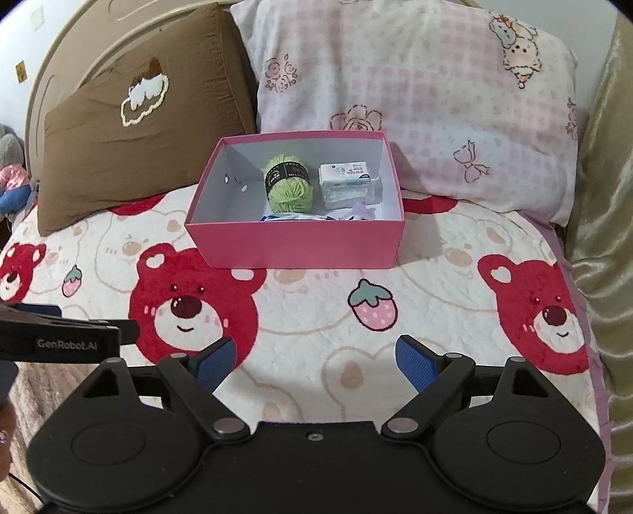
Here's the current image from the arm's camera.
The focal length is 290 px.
Question: I'm trying to tell which is farther from the camera, pixel (342, 239) or pixel (465, 460).
Answer: Pixel (342, 239).

Question: depth from camera for pixel (507, 314)
Answer: 363 mm.

Question: Please report the distance between the lens and pixel (485, 121).
Answer: 396 mm.

Question: Tell me the distance from the viewpoint to pixel (154, 220).
Answer: 520 mm.

Question: How far back from the lens is pixel (451, 106)?
Answer: 403 mm.

Question: What is the direct line distance between pixel (485, 121) and pixel (451, 106)?
Answer: 67 mm.

